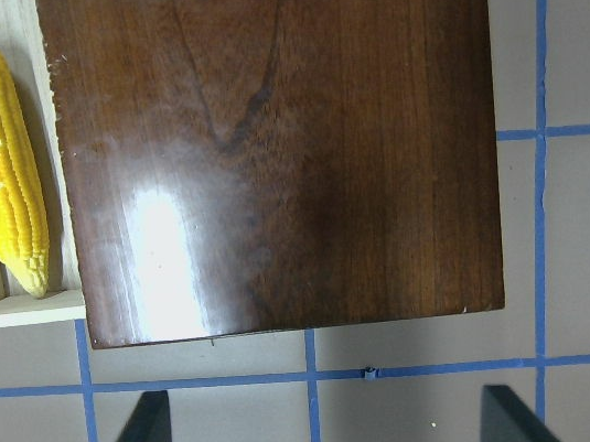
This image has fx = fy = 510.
Query: distance from the spot at pixel (437, 21) to the spot at pixel (518, 244)?
[1] 113.8 inches
[2] 53.7 inches
[3] 12.0 inches
[4] 25.4 inches
Result: [3] 12.0 inches
Query: closer to camera: the spot at pixel (437, 21) or the spot at pixel (518, 244)?
[1] the spot at pixel (437, 21)
[2] the spot at pixel (518, 244)
Result: [1] the spot at pixel (437, 21)
Query: In three-dimensional space, how far apart are the spot at pixel (9, 208) and the spot at pixel (408, 57)?
[1] 38.5 inches
[2] 21.1 inches
[3] 11.6 inches
[4] 70.1 inches
Result: [3] 11.6 inches
Query: Quick sanity check: the spot at pixel (20, 287) more than 30 inches out from the camera?
[1] Yes
[2] No
Result: [2] No
Query: Give me the depth of the spot at pixel (408, 57).
[1] 11.8 inches
[2] 5.9 inches
Result: [1] 11.8 inches
Query: Order the spot at pixel (9, 208) and the spot at pixel (324, 408) by distance to the camera: which is closest?
[1] the spot at pixel (324, 408)
[2] the spot at pixel (9, 208)
Result: [2] the spot at pixel (9, 208)
Query: Depth of the spot at pixel (508, 243) from the viewer?
[1] 20.7 inches
[2] 53.0 inches
[3] 33.1 inches
Result: [1] 20.7 inches
Query: What is the direct line distance between the spot at pixel (324, 408) and the spot at pixel (508, 243)?
[1] 10.2 inches
[2] 7.2 inches
Result: [1] 10.2 inches
